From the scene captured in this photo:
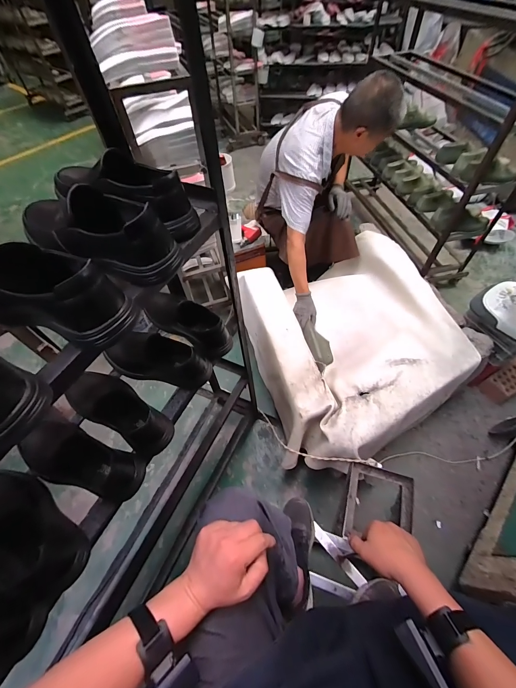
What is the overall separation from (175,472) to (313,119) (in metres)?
1.456

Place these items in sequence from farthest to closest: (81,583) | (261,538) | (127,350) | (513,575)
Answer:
(81,583)
(513,575)
(127,350)
(261,538)

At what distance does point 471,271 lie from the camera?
169.1 cm

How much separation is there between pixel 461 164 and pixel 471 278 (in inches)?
26.18

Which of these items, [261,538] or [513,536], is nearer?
[261,538]

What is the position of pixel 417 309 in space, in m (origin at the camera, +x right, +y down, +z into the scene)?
(0.677, -0.145, 1.221)

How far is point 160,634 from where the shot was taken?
0.340m

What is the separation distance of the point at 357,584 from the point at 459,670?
46.8cm

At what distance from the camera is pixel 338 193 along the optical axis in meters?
1.318

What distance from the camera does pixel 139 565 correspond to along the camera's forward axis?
0.765m

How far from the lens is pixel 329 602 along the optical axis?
0.735 m

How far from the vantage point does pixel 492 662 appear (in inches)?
13.36

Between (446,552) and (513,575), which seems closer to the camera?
(513,575)

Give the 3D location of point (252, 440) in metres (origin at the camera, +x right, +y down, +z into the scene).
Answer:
(-0.026, 0.421, 1.252)

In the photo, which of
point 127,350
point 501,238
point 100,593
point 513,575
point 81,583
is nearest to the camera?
point 127,350

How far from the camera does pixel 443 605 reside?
1.275 feet

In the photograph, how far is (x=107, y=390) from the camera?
2.052ft

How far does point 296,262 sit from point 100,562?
1.372 m

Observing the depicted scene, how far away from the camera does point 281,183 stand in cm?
121.4

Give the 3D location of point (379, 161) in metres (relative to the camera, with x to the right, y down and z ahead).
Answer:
(0.721, -1.082, 1.701)

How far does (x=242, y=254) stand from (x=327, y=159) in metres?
0.551

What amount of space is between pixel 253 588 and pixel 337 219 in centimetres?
136.0

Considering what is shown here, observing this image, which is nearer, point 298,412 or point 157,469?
point 298,412
